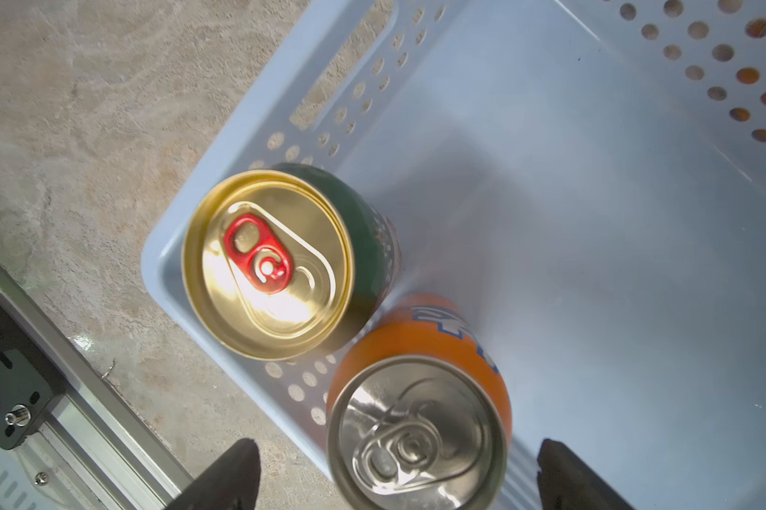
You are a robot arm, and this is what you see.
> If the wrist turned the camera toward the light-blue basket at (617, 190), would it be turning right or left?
Right.
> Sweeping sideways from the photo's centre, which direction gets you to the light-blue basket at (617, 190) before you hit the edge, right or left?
Right.
